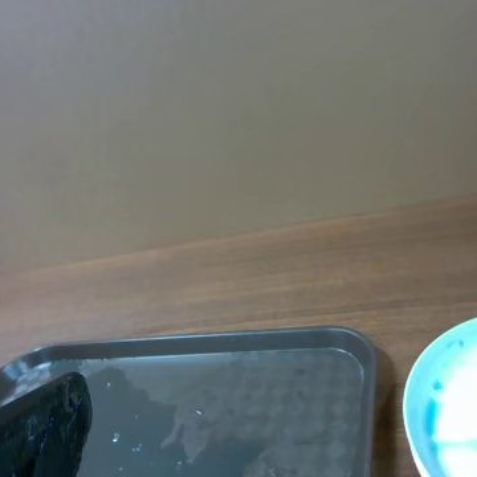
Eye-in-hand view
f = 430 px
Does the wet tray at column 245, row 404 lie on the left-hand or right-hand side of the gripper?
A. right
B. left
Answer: B
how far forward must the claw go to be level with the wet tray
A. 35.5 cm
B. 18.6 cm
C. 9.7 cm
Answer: B
